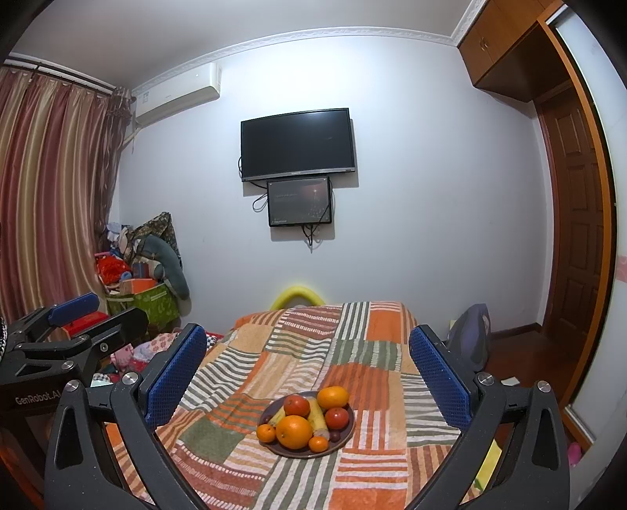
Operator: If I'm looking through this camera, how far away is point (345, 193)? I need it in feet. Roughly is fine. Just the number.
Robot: 5
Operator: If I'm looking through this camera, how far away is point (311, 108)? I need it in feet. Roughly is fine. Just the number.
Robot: 5
